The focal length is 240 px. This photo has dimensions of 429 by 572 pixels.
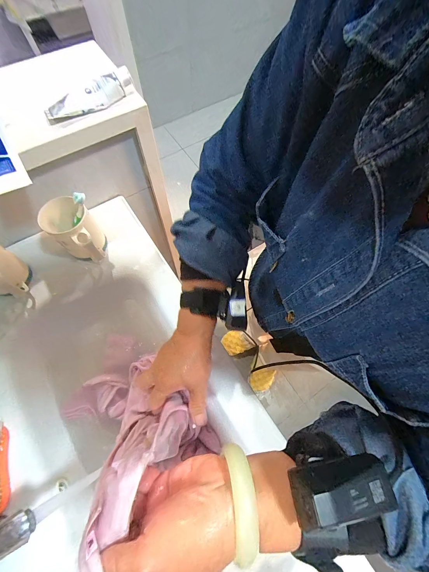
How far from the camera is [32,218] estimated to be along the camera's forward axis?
0.494 m

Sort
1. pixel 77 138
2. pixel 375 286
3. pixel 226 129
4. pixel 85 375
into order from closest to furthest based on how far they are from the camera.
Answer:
1. pixel 375 286
2. pixel 226 129
3. pixel 77 138
4. pixel 85 375

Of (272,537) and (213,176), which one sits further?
(213,176)

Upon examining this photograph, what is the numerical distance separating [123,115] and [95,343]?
1.464ft

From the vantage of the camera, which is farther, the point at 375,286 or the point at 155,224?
the point at 155,224

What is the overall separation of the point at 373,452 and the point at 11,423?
51.9 centimetres

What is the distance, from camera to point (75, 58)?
0.465 metres

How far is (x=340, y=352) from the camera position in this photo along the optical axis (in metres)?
0.236

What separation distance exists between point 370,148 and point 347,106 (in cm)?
7.1

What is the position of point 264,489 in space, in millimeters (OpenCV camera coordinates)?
(37, 152, 180)

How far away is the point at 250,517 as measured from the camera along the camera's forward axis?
0.556 feet

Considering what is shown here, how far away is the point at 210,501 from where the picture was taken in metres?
0.170

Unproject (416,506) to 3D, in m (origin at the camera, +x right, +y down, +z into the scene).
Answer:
(0.149, 0.162, 0.178)

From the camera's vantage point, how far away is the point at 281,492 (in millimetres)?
178

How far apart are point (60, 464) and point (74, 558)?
0.428 ft

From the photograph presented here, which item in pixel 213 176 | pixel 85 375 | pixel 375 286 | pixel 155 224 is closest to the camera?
pixel 375 286

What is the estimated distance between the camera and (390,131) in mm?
110

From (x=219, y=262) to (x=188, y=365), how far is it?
0.141 m

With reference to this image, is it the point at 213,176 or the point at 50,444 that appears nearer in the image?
the point at 213,176

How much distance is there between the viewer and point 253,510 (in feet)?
0.564

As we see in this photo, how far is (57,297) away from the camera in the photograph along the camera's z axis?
0.481 m

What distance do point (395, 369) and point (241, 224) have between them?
0.727 feet

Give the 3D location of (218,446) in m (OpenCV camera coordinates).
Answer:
(0.008, 0.302, 0.454)
